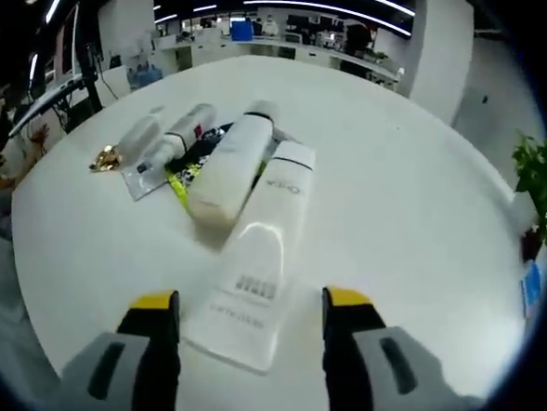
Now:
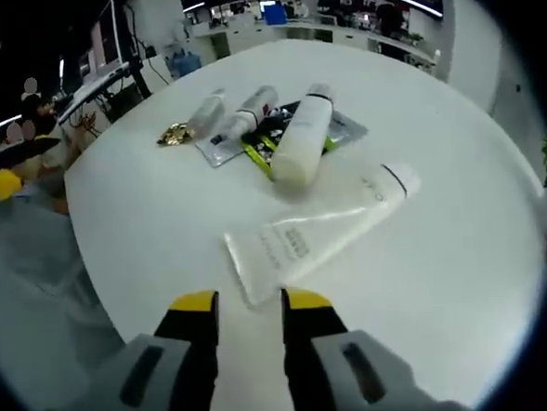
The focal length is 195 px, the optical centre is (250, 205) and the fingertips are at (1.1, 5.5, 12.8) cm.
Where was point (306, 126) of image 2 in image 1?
[233, 154]
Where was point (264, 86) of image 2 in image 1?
[200, 105]
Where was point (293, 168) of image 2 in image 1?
[210, 207]
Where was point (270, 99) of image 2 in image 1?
[205, 120]
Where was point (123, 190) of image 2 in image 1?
[54, 220]
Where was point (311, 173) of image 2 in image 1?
[234, 210]
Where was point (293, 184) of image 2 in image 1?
[213, 225]
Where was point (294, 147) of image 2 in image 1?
[212, 181]
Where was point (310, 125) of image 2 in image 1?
[239, 151]
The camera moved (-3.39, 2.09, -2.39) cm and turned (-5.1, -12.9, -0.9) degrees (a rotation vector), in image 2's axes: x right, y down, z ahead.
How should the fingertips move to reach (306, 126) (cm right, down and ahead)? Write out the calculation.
Same point in image 1: (233, 154)
Lens distortion: too large to triangulate
Depth by eye ≈ 17.4 cm
Right of the camera ≈ 5.5 cm
Down from the camera ≈ -7.6 cm
From the fingertips = (right, down, depth) - fingertips = (5.5, -7.6, 17.4) - (1.1, 5.5, 12.8) = (4.4, -13.1, 4.6) cm
Between the fingers? no
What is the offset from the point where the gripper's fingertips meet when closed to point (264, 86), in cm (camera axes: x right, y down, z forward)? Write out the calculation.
Same point in image 1: (200, 105)
Lens distortion: too large to triangulate
Depth by eye ≈ 25.6 cm
Right of the camera ≈ 2.0 cm
Down from the camera ≈ -17.9 cm
From the fingertips = (right, down, depth) - fingertips = (2.0, -17.9, 25.6) - (1.1, 5.5, 12.8) = (0.9, -23.4, 12.8) cm
Between the fingers? no
